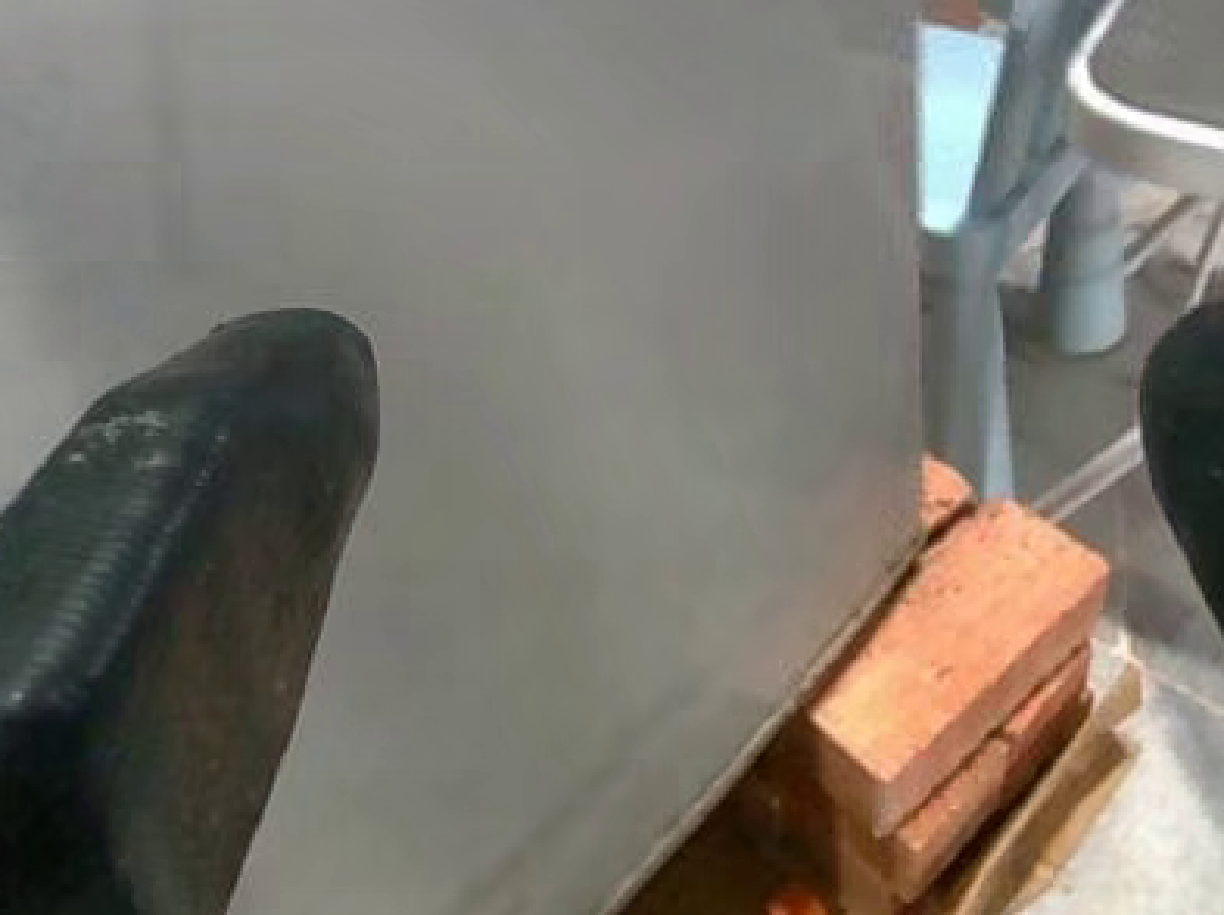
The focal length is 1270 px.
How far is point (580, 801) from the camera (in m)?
0.557
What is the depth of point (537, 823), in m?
0.537
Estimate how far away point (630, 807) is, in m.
0.596
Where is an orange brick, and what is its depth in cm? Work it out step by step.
Position in the image: (995, 608)
Edges: (821, 782), (1067, 535)
Span in pixels = √((1067 - 821)² + (782 - 535)²) = 349 px
Actual span ≈ 21.9 cm
Distance = focal length · actual span / span in pixels = 1270 · 21.9 / 349 = 79.7 cm
